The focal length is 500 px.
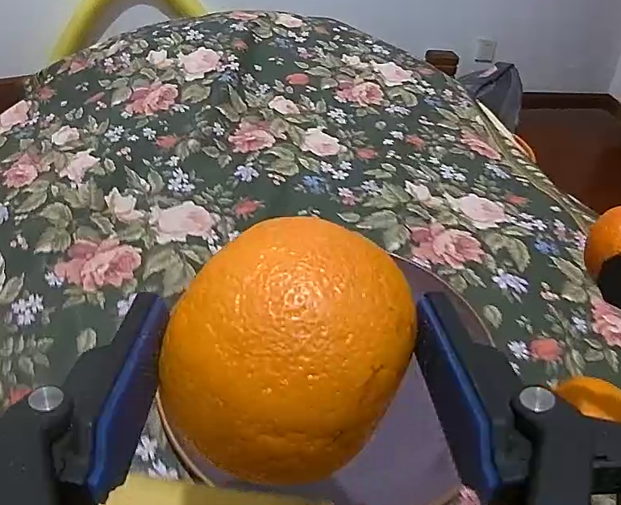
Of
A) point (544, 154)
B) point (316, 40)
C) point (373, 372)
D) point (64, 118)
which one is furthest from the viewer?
point (544, 154)

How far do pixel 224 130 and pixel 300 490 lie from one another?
360 millimetres

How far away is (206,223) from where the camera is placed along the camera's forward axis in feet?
1.263

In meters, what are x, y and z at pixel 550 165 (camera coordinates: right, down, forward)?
(0.884, -0.292, 1.654)

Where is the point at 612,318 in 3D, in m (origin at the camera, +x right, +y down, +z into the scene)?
(0.244, 0.062, 0.349)

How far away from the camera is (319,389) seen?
0.092 m

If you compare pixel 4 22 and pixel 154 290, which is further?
pixel 4 22

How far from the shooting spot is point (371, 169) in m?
0.460

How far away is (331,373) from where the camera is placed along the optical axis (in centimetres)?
9.2

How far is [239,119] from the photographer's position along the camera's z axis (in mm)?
503

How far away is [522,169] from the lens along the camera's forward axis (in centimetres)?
52.3

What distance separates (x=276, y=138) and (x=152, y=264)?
202 millimetres

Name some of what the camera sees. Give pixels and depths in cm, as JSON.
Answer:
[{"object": "floral quilt", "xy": [211, 138], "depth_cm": 46.6}, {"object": "dark purple plate", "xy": [410, 470], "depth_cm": 23.8}]

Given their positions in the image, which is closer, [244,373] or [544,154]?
[244,373]

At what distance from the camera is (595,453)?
0.067 meters

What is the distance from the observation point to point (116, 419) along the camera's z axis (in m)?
0.078

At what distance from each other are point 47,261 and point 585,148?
202.5cm

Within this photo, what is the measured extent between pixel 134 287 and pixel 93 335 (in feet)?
0.160
